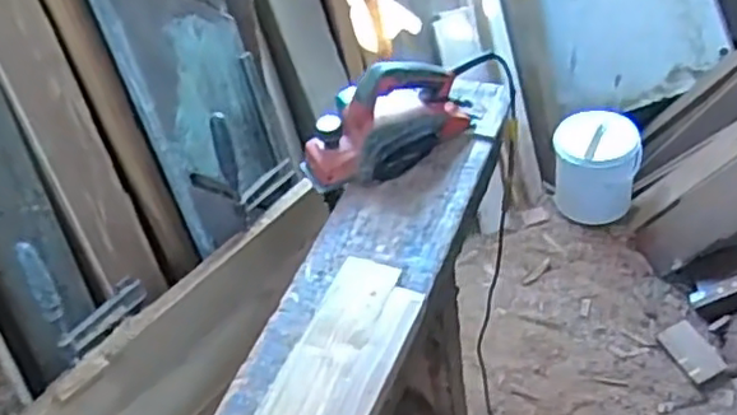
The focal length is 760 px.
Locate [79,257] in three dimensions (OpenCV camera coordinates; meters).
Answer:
(-0.453, 0.079, 1.189)

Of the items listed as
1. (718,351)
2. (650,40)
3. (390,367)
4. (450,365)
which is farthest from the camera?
(650,40)

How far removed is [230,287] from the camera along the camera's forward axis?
1251mm

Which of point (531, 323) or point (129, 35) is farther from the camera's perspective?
point (531, 323)

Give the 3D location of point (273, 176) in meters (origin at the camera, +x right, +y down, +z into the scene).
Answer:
(-0.166, -0.055, 1.329)

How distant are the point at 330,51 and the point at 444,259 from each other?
1.939 ft

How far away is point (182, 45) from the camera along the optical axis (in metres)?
1.202

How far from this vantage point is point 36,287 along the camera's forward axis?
102.5cm

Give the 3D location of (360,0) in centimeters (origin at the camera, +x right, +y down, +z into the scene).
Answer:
(-1.7, -41.6, 152.1)

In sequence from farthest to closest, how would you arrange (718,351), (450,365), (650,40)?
(650,40)
(718,351)
(450,365)

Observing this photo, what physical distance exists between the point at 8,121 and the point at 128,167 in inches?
7.90

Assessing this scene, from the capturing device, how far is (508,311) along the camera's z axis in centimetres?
164.7

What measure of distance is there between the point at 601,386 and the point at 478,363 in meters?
0.255

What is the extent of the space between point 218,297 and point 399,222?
34.8cm

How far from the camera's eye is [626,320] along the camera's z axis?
5.269 ft

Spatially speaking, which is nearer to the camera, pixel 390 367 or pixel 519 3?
pixel 390 367

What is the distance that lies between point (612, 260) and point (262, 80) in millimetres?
871

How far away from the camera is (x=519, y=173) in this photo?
1792 mm

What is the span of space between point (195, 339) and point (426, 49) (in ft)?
2.539

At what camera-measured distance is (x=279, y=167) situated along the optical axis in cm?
134.3

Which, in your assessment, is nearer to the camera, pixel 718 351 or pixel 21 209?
pixel 21 209

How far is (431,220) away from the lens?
1092mm

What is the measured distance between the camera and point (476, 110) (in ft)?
4.058
